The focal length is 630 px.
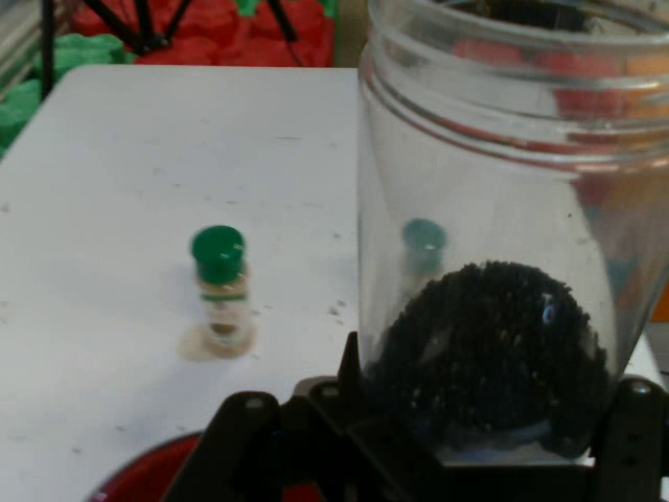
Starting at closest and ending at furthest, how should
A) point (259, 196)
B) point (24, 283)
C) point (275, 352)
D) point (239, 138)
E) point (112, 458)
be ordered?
point (112, 458) → point (275, 352) → point (24, 283) → point (259, 196) → point (239, 138)

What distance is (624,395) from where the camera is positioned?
5.13 inches

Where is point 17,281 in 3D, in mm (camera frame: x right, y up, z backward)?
(-268, -26, -537)

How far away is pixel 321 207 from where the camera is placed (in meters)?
0.61

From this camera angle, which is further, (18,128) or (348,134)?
(18,128)

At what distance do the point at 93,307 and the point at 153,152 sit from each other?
0.23 meters

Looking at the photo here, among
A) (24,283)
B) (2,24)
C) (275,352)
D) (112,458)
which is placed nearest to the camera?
(112,458)

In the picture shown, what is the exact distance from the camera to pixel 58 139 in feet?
2.31

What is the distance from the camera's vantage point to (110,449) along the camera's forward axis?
42.1cm

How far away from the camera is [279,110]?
2.446 feet

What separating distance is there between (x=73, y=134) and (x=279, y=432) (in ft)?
2.19

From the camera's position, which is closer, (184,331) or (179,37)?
(184,331)

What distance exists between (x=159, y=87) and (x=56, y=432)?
1.605 ft

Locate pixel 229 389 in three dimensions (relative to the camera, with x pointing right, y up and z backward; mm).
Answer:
(-76, -99, -453)

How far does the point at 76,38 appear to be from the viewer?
101.7cm

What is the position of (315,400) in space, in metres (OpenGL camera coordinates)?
(-0.004, -0.031, -0.132)

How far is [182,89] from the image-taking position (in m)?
0.79

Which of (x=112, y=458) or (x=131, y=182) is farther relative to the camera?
(x=131, y=182)

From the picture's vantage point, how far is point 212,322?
1.473ft

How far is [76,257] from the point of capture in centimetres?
56.0

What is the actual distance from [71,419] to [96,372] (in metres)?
0.04

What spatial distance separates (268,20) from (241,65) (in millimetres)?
131

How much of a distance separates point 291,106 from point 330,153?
0.371 ft
